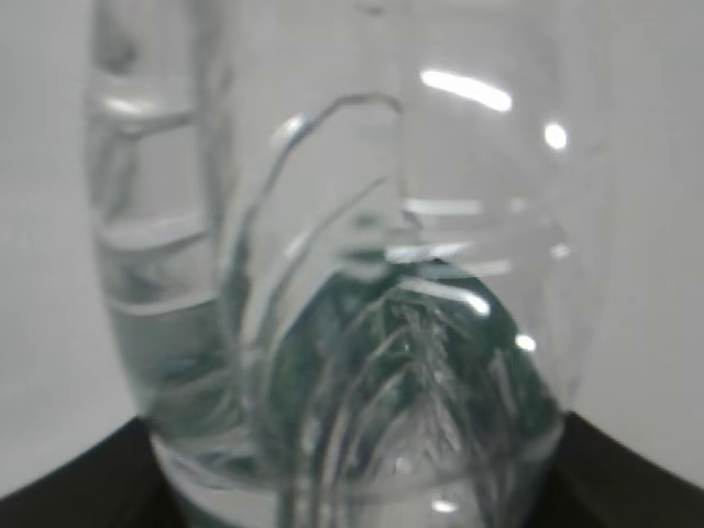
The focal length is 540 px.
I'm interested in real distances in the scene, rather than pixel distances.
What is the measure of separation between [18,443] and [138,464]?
0.693 feet

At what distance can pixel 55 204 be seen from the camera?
10.13 inches

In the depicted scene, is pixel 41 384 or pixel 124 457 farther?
pixel 41 384

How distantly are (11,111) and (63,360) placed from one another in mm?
116

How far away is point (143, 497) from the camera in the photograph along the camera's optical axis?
0.07 m

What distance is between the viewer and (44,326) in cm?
25.1

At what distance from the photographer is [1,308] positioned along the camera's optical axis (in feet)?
0.76

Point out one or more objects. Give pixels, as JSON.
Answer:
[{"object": "water bottle", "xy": [362, 254]}]

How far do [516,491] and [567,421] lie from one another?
0.01 metres

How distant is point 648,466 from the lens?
0.07 m

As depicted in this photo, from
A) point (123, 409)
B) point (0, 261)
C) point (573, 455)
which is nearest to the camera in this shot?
point (573, 455)

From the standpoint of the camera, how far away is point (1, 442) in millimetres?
230

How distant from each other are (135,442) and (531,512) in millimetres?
57

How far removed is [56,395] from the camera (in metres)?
0.26

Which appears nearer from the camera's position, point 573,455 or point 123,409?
point 573,455

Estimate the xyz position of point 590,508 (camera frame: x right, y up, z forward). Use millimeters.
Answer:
(26, -30, 61)

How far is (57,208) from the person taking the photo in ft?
0.85

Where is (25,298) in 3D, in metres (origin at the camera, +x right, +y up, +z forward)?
(-0.146, -0.024, 0.242)
